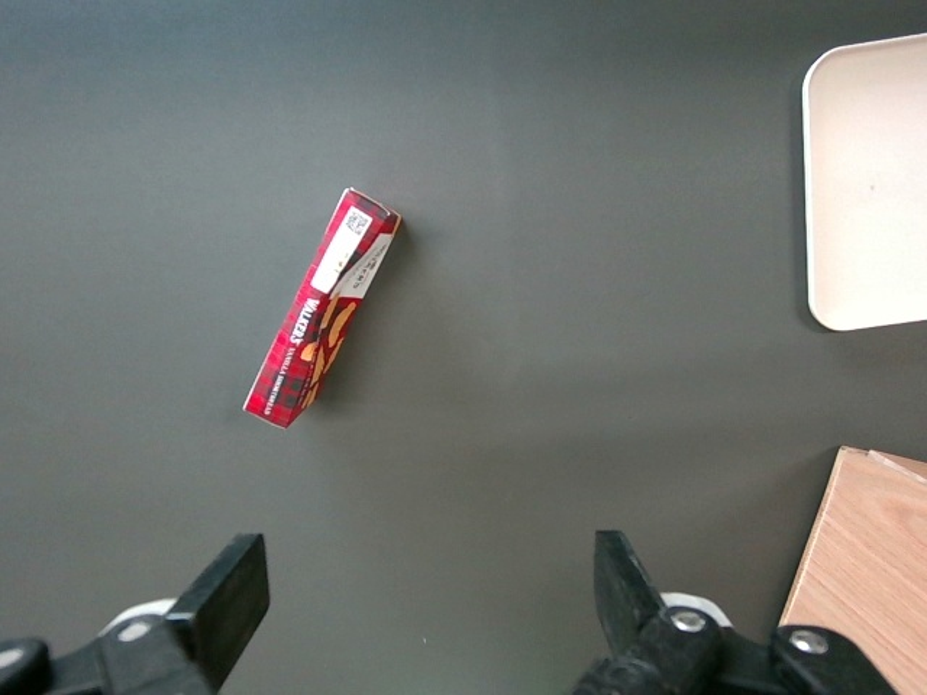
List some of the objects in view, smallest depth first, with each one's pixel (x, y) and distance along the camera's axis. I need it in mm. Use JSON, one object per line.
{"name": "red cookie box", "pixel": [359, 232], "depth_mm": 445}
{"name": "white plastic tray", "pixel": [865, 106], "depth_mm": 527}

